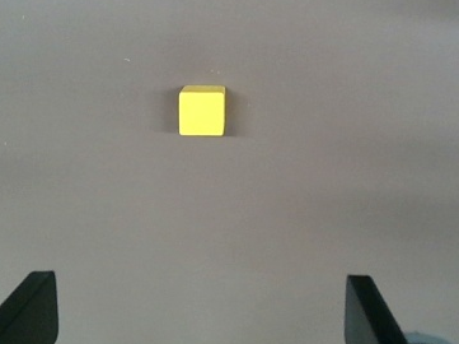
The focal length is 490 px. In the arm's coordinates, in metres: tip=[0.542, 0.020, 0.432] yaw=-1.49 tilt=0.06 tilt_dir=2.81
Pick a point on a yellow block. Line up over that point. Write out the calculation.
Yellow block: pixel (202, 102)
Going straight down, the gripper lands at: (234, 94)
Gap right in the picture ≈ -0.034 m
Gap up in the picture ≈ -0.001 m
Picture right, in the arm's axes = (cos(yaw), sin(yaw)) = (cos(-1.49), sin(-1.49)) = (0.081, -0.997)
Picture up, in the arm's axes = (-sin(yaw), cos(yaw)) = (0.997, 0.081)
Move = gap right × picture right + gap up × picture up = -0.034 × (0.081, -0.997) + (-0.001) × (0.997, 0.081) = (-0.004, 0.034) m
New position = tip + move = (0.542, 0.020) + (-0.004, 0.034) = (0.538, 0.054) m
Length of the move = √((-0.004)² + 0.034²) = 0.034 m
Lined up before the move (within 0.02 m)? 0.034 ≥ 0.02, so no
